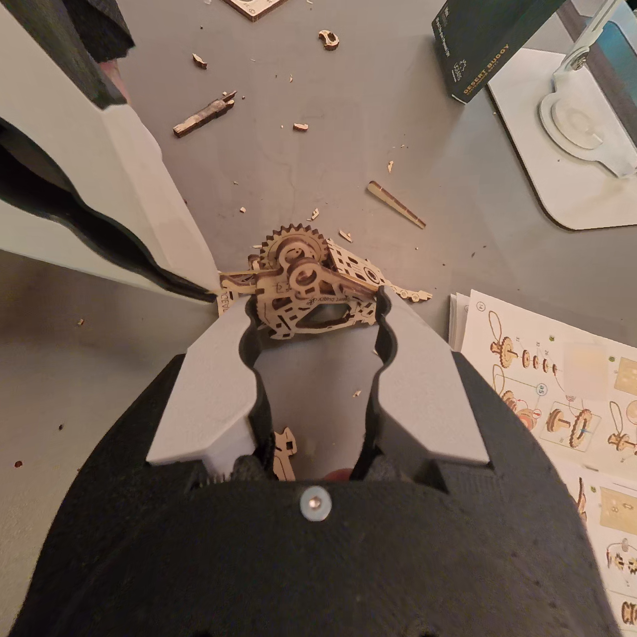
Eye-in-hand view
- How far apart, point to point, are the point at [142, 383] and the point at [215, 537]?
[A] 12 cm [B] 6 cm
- [A]
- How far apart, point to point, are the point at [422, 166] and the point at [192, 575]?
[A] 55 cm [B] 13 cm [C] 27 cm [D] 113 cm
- [C]
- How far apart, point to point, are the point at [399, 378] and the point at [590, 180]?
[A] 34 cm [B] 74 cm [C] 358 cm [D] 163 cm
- [A]
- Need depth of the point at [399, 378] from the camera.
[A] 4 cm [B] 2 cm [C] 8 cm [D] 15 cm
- [C]
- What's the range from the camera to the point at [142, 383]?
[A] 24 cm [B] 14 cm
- [B]
